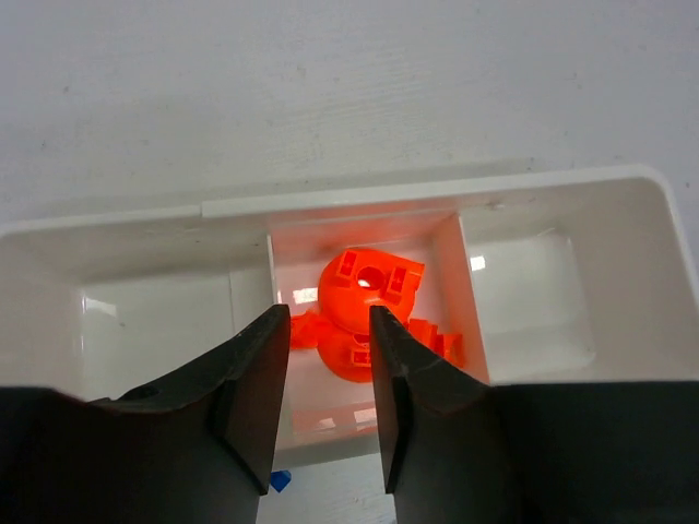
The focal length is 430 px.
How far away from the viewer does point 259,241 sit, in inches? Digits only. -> 7.7
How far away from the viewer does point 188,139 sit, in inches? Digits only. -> 9.0
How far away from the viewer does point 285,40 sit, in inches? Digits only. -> 9.8
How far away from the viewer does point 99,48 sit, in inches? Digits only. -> 9.2
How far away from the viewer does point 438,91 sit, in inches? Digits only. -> 10.0
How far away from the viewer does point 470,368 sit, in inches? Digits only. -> 7.7
